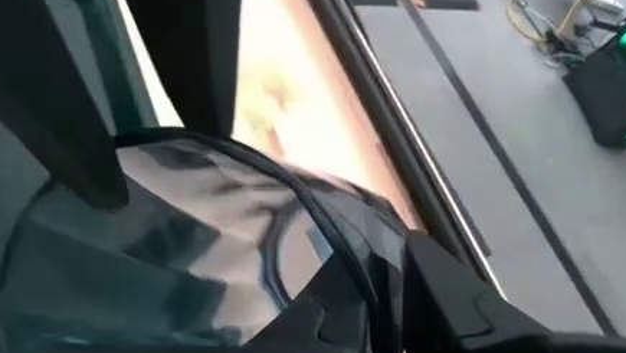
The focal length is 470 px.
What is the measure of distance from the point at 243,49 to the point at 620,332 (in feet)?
6.08

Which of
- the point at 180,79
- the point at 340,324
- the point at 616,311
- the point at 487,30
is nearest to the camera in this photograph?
the point at 340,324

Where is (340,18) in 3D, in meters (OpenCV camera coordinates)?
(0.029, -0.167, 0.487)

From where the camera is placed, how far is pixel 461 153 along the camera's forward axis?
183.8 centimetres

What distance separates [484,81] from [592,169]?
0.67 meters

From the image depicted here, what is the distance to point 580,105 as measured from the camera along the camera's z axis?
246.1 centimetres

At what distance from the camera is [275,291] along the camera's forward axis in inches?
5.21

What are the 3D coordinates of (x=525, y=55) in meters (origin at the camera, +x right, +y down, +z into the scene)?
(1.201, -0.681, 2.559)

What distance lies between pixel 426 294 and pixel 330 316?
0.058 feet

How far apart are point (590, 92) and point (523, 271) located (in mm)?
1341

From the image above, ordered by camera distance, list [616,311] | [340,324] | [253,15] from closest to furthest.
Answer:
[340,324], [253,15], [616,311]

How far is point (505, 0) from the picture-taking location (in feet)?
9.40

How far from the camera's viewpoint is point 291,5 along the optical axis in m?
0.49

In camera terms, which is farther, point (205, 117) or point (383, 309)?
point (205, 117)

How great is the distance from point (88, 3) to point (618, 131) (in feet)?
8.38

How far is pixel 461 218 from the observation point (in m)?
0.39

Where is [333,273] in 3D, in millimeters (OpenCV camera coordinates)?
(4, 17, 83)

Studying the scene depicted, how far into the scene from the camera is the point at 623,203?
2.11m

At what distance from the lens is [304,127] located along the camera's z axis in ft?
1.31

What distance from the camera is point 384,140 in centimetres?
43.2

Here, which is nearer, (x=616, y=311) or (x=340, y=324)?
(x=340, y=324)

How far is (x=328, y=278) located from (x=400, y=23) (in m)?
2.31
